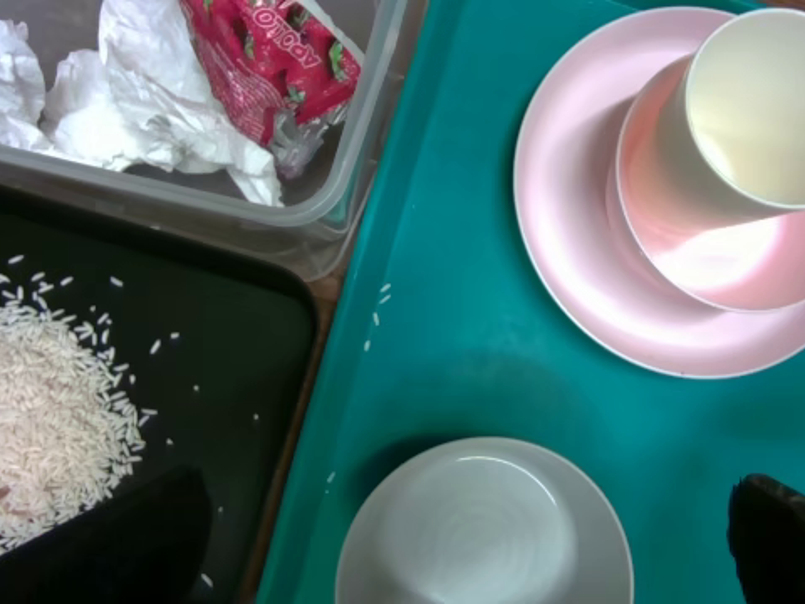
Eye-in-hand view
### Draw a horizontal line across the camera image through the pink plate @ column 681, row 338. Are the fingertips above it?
No.

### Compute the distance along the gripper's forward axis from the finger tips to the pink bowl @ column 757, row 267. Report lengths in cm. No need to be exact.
Moving straight along its axis, the tool tip reaches the level of the pink bowl @ column 757, row 267 after 19 cm.

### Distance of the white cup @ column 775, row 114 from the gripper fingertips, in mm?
The white cup @ column 775, row 114 sits 213 mm from the gripper's fingertips.

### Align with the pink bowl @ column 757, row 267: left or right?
In this image, the pink bowl @ column 757, row 267 sits on the gripper's right.

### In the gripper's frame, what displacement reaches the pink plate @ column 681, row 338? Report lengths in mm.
The fingertips will meet the pink plate @ column 681, row 338 after a gripper-frame move of 104 mm to the right, 64 mm down and 167 mm forward.

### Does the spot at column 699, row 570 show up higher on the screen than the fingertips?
No.

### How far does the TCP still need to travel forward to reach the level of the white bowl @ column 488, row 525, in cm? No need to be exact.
The approach-axis offset between the TCP and the white bowl @ column 488, row 525 is 12 cm.

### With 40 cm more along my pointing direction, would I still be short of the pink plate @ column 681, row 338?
No

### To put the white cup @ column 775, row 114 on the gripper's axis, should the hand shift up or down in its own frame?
For pointing at the white cup @ column 775, row 114, the required vertical shift in the gripper frame is up.

